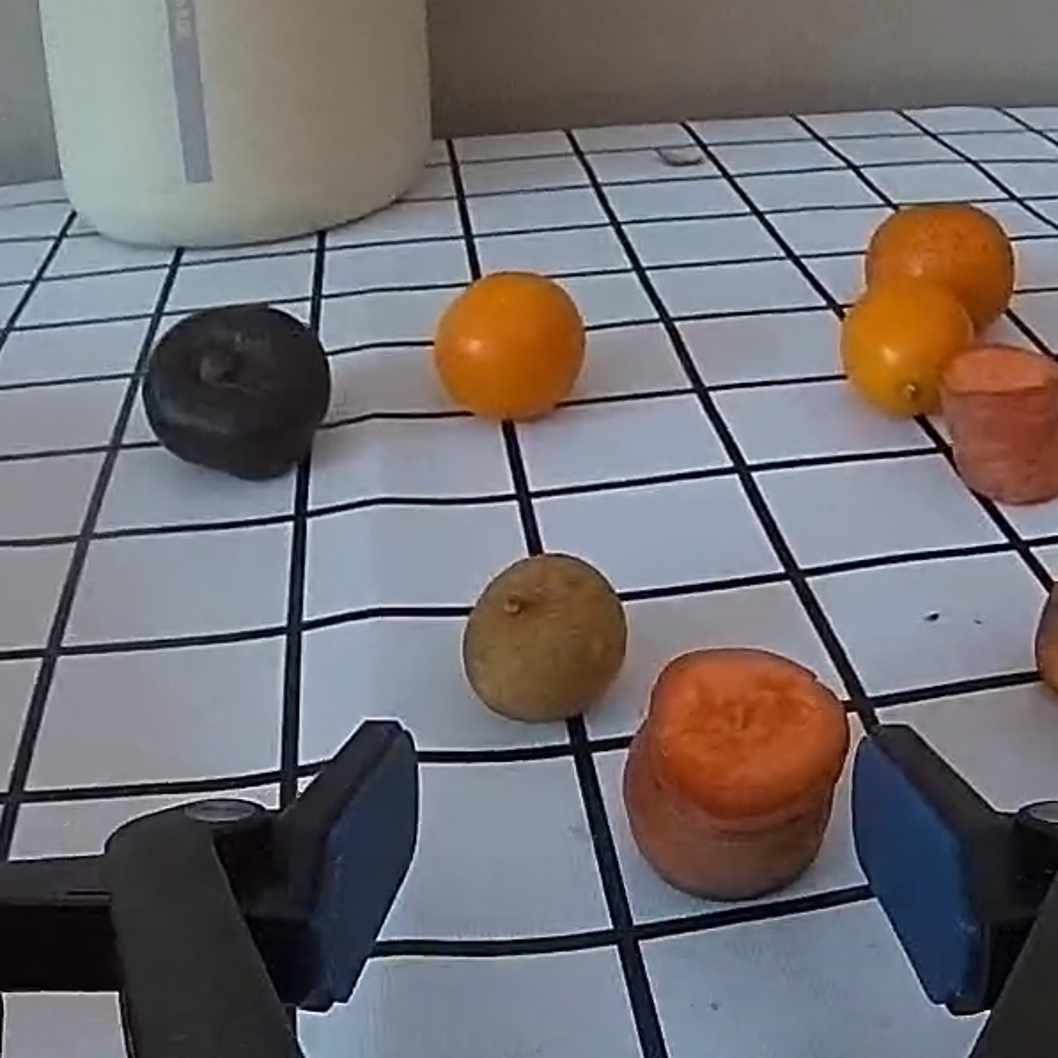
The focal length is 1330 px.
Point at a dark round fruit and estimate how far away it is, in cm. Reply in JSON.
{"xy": [238, 381], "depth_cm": 28.1}
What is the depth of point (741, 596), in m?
0.25
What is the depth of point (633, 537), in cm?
26.3
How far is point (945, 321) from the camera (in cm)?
29.6
